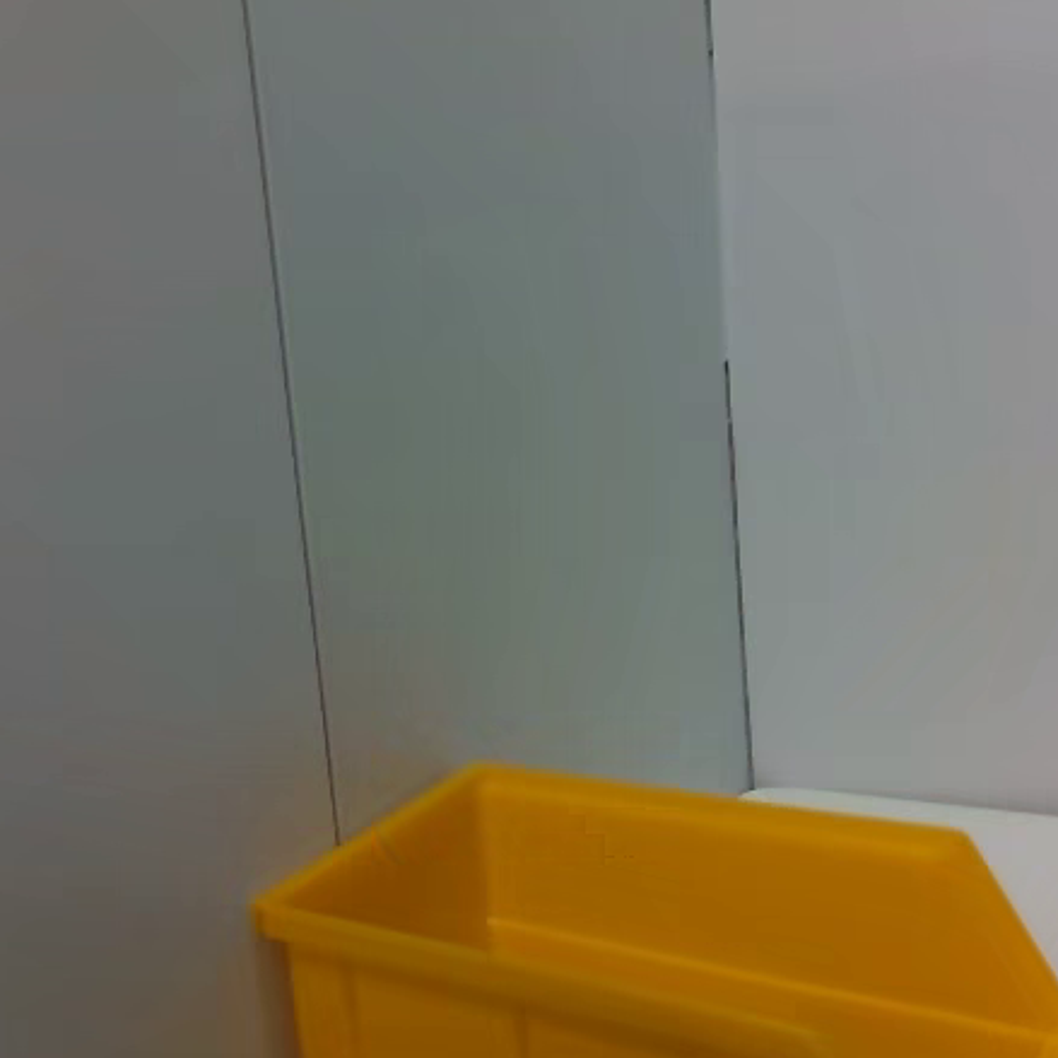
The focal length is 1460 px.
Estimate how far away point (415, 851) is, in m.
0.527
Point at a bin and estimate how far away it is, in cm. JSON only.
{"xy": [533, 929], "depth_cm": 56.0}
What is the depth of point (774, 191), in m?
0.770
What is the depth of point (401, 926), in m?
0.517
